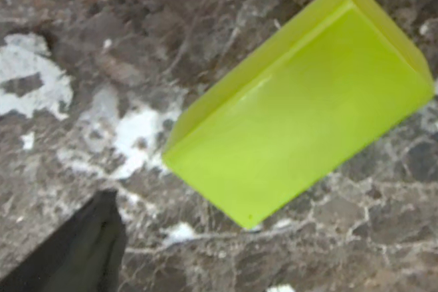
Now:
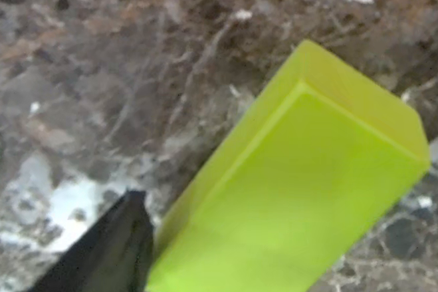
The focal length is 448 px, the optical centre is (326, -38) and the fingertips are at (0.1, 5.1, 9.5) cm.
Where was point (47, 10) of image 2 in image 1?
out of view
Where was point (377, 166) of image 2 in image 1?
[389, 77]
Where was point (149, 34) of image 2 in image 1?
out of view
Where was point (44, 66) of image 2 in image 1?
[117, 6]
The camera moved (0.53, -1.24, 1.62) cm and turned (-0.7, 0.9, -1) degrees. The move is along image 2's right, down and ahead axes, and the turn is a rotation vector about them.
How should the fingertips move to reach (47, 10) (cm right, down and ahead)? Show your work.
Match in image 1: out of view, so can't triangulate
Estimated depth ≈ 8.9 cm
Right of the camera = (x - centre x) · depth / focal length = (47 - 326) · 8.9 / 448 = -5.5 cm
Down from the camera = (y - centre y) · depth / focal length = (10 - (-38)) · 8.9 / 448 = 1.0 cm
Offset = (right, down, depth) - fingertips = (-5.5, 1.0, 8.9) - (0.1, 5.1, 9.5) = (-5.6, -4.1, -0.6) cm
Would closing now pinch that exact spot? no
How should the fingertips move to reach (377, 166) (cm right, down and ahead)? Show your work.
Match in image 1: (389, 77)
Lens distortion: small
Corrected for the turn = (389, 77) rotated by (0.7, -0.9, 1) degrees = (380, 72)
Shift in y = 72 - 166 = -94 px
Pixels from centre = 72 - (-38) = 110 px
Depth = (focal length · move down - pixels from centre · move ahead) / shift = (448 · (-1.24) - 110 · 1.62) / (-94) = (-555.52 - 178.2) / (-94) = -733.72 / (-94) = 7.8 cm
Right of the camera ≈ 0.9 cm
Down from the camera ≈ 3.3 cm
Offset = (right, down, depth) - fingertips = (0.9, 3.3, 7.8) - (0.1, 5.1, 9.5) = (0.8, -1.8, -1.7) cm
Would closing now pinch that exact spot? no
